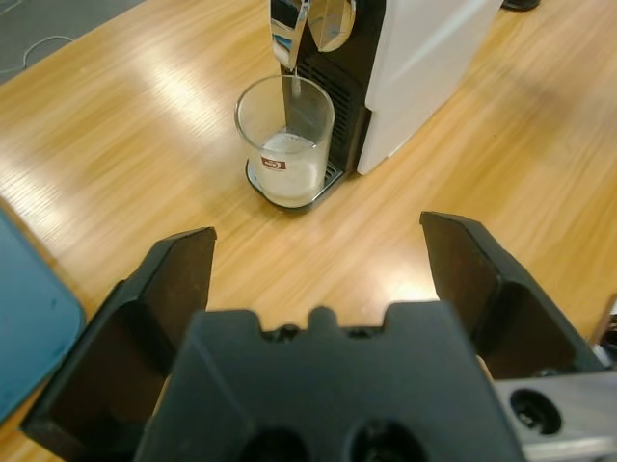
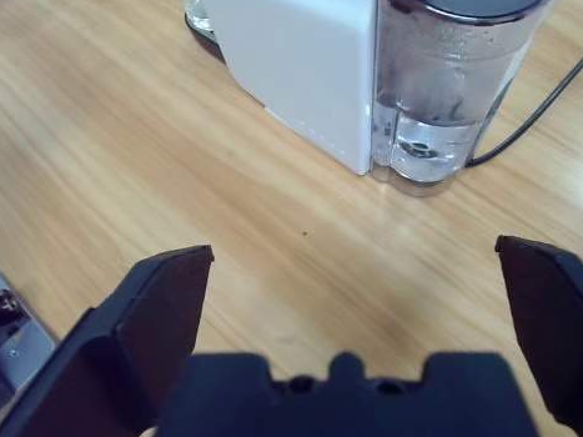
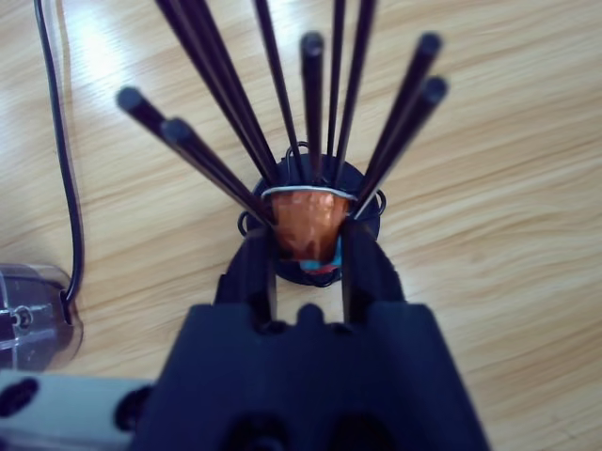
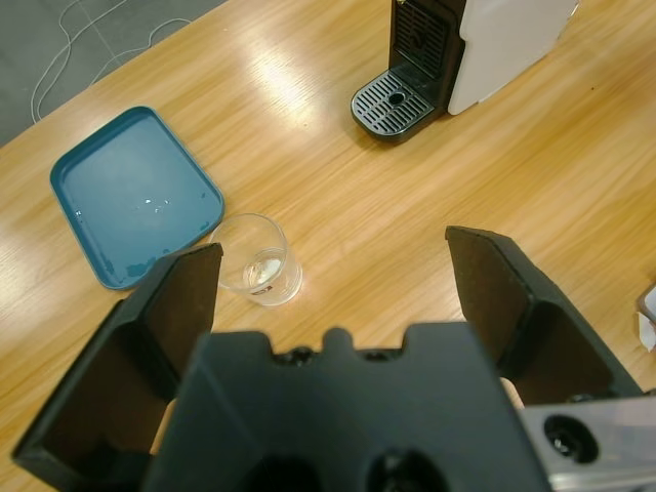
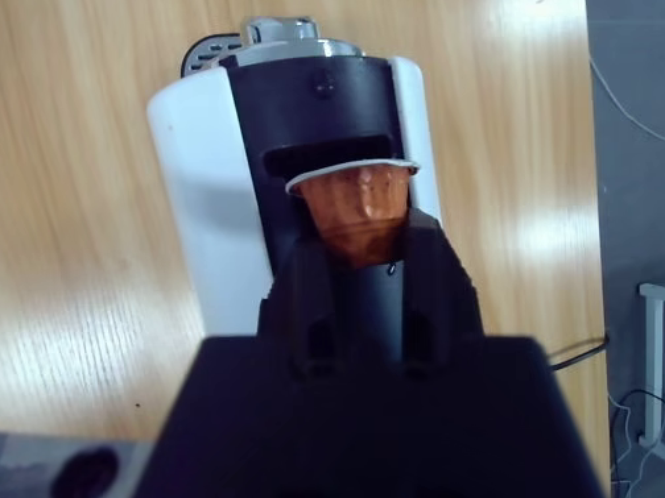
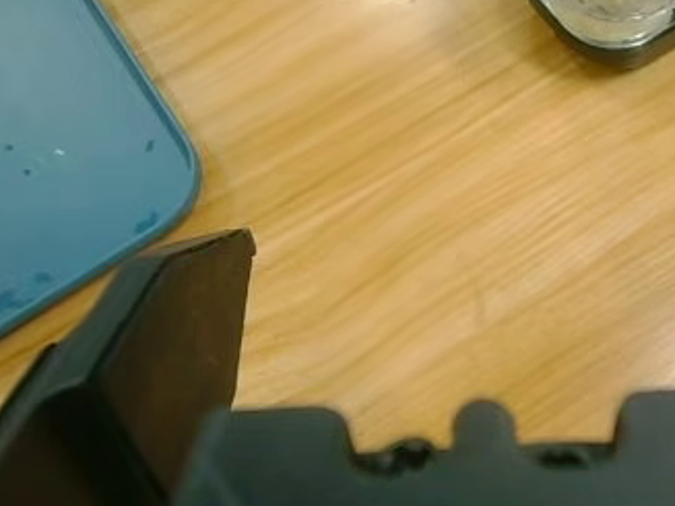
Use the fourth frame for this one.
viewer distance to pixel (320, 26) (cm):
44.9
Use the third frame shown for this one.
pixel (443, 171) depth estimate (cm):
23.5
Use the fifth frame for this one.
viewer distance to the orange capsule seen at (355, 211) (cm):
10.4
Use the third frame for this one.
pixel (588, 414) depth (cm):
20.8
